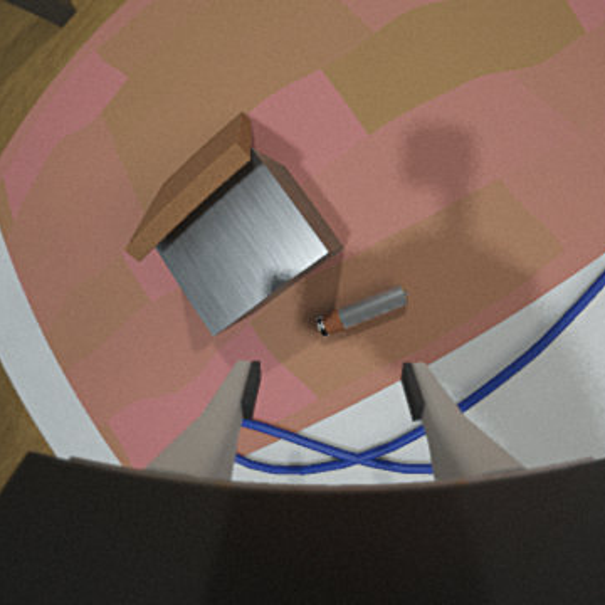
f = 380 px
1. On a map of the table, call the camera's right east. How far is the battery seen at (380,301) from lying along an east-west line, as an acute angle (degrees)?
25
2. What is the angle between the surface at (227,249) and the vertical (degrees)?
90
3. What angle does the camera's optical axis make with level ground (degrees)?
73
